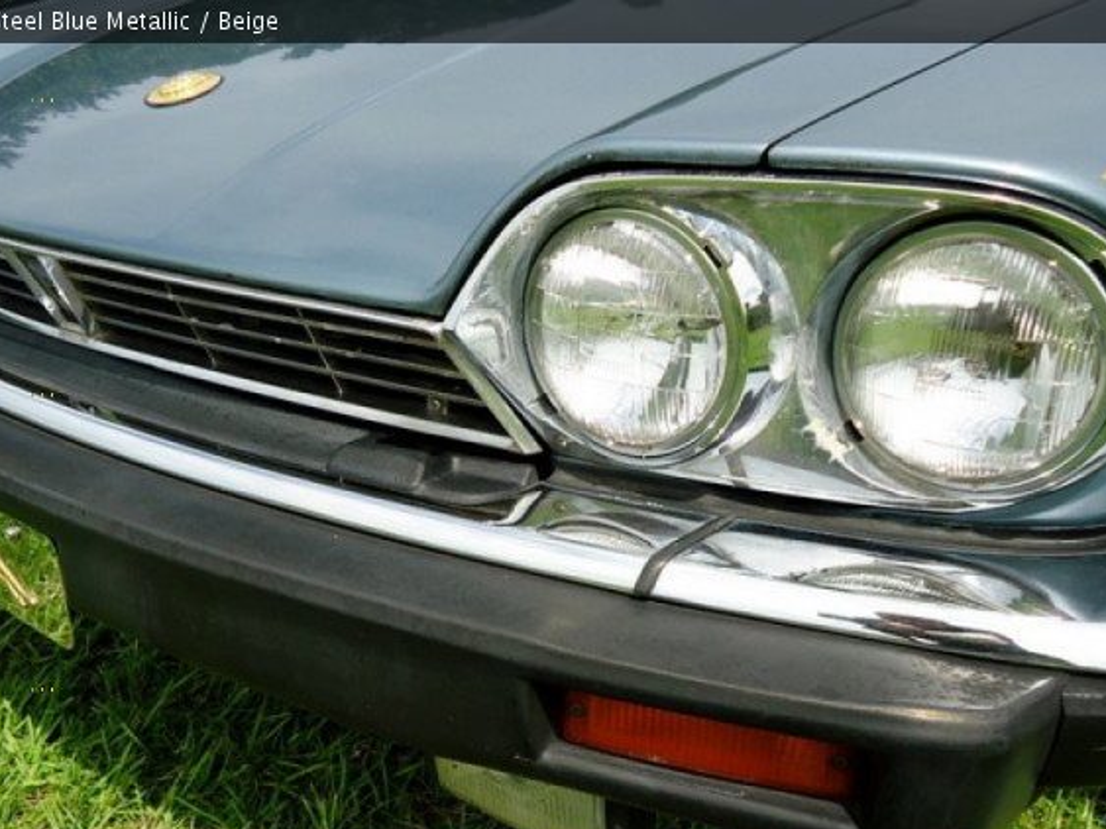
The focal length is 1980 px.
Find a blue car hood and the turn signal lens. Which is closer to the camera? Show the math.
Blue car hood: at (311, 138), depth ≈ 131.2 cm
Turn signal lens: at (706, 747), depth ≈ 111.5 cm
Comparison: 111.5 < 131.2
Closer to the camera: turn signal lens
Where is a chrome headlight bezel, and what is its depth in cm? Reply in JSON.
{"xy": [796, 327], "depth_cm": 111.1}
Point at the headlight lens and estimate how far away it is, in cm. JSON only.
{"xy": [977, 356], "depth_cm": 107.3}
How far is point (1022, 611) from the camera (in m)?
1.063
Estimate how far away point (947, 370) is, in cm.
108.1
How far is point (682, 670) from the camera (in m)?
1.079
